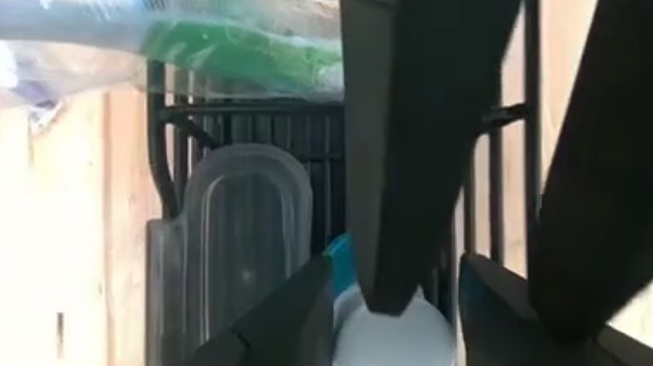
[request] What depth would a depth sensor at the camera report for the white cap (cm)? A rough figure will do.
[reply] Depth: 10 cm.
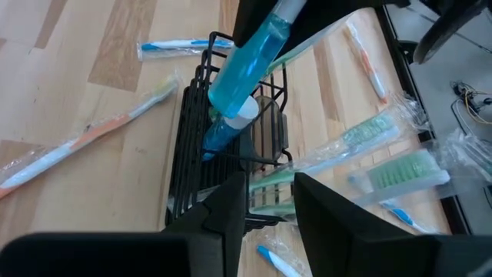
[request] What depth would a depth sensor at the camera report for the blue-liquid bottle located at 226,128 (cm)? A rough figure will do.
[reply] Depth: 20 cm.
